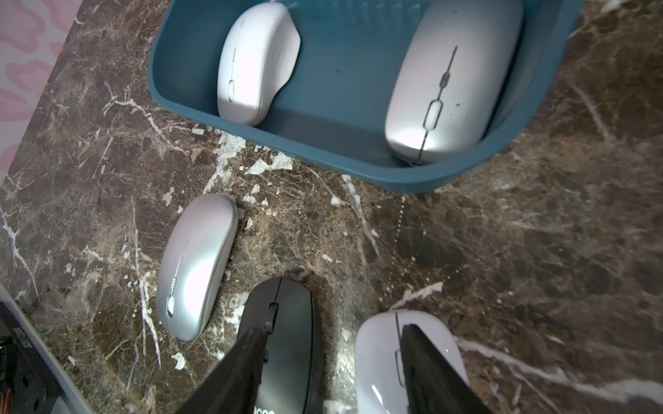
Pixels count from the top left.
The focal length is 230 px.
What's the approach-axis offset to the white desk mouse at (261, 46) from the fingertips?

Roughly 6 inches ahead of the tips.

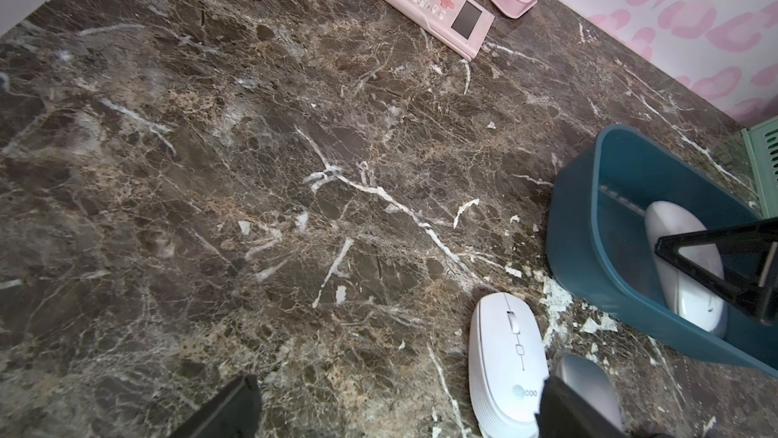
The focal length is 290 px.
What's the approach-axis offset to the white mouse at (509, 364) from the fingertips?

Roughly 3 inches ahead of the tips.

